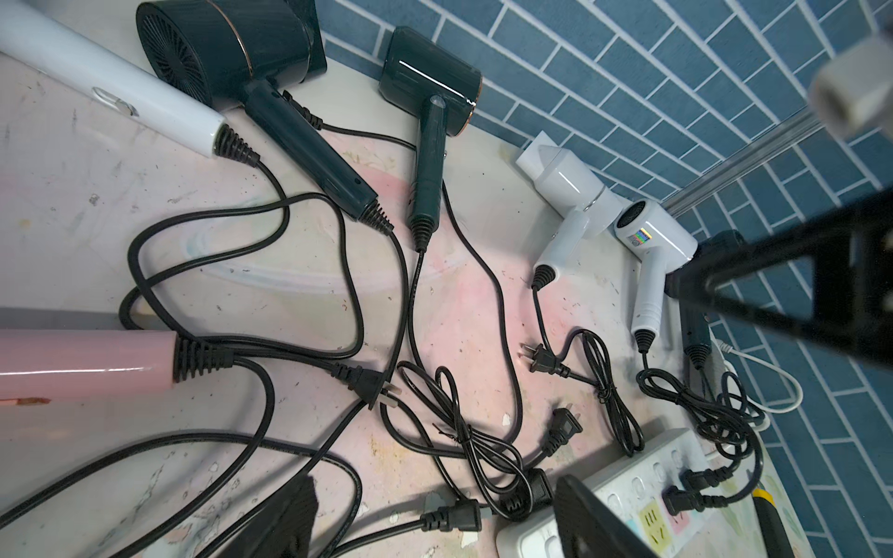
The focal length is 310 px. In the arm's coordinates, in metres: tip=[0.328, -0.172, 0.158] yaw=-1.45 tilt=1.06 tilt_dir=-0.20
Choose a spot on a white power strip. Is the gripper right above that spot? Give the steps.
White power strip: pixel (630, 483)
Where the gripper would land: (330, 482)
Gap right in the picture ≈ 0.267 m
Gap up in the picture ≈ -0.002 m
Picture right, in the arm's axes = (cos(yaw), sin(yaw)) = (cos(-1.45), sin(-1.45)) = (0.121, -0.993)
Picture up, in the arm's axes = (-sin(yaw), cos(yaw)) = (0.993, 0.121)
Move = gap right * picture right + gap up * picture up = 0.267 * (0.121, -0.993) + (-0.002) * (0.993, 0.121) = (0.030, -0.265) m
New position = tip + move = (0.328, -0.172) + (0.030, -0.265) = (0.358, -0.437) m
Length of the move = sqrt(0.030^2 + (-0.265)^2) = 0.267 m
Lined up (within 0.02 m)? 0.267 >= 0.02, so no
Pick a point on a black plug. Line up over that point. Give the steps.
Black plug: pixel (460, 516)
Where the gripper would land: (330, 482)
Gap right in the picture ≈ 0.086 m
Gap up in the picture ≈ -0.020 m
Picture right, in the arm's axes = (cos(yaw), sin(yaw)) = (cos(-1.45), sin(-1.45)) = (0.121, -0.993)
Picture up, in the arm's axes = (-sin(yaw), cos(yaw)) = (0.993, 0.121)
Move = gap right * picture right + gap up * picture up = 0.086 * (0.121, -0.993) + (-0.020) * (0.993, 0.121) = (-0.009, -0.088) m
New position = tip + move = (0.328, -0.172) + (-0.009, -0.088) = (0.319, -0.260) m
Length of the move = sqrt((-0.009)^2 + (-0.088)^2) = 0.088 m
Already lined up (within 0.02 m)? 0.088 >= 0.02, so no
